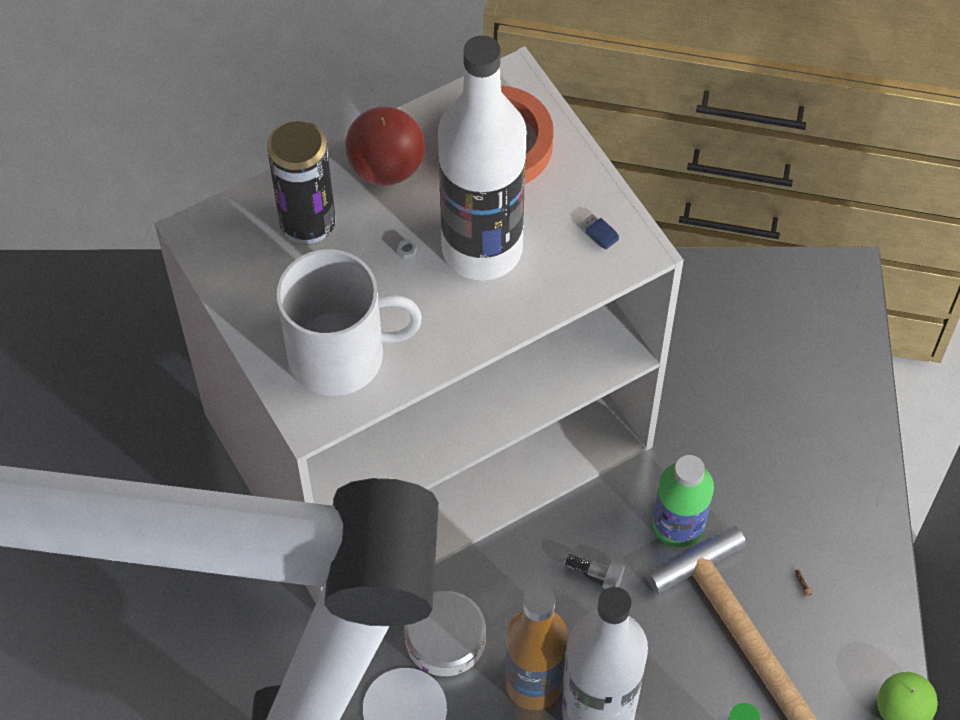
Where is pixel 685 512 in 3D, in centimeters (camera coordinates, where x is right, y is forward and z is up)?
(21.4, 212.2, -15.9)

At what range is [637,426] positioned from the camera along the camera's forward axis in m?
2.243

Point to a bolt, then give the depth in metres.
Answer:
(597, 569), 2.165 metres

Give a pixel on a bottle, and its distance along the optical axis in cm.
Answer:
(536, 651), 198.1 cm

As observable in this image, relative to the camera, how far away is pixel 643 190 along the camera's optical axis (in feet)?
10.075

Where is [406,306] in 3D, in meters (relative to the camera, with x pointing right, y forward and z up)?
(-0.064, 1.783, 0.047)

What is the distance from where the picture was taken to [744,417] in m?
2.276

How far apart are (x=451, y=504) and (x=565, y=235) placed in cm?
41.9

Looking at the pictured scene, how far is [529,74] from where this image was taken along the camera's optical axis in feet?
6.594

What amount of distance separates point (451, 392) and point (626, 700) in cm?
35.2

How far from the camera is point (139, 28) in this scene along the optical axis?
3.689 meters

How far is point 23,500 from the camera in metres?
1.522

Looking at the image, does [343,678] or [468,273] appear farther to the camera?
[468,273]

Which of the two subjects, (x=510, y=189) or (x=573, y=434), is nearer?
(x=510, y=189)

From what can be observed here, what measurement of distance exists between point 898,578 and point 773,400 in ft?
0.805

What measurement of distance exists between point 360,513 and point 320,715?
0.330 meters

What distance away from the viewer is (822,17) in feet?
9.155

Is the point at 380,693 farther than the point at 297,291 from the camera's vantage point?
Yes

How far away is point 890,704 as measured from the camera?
2069 mm
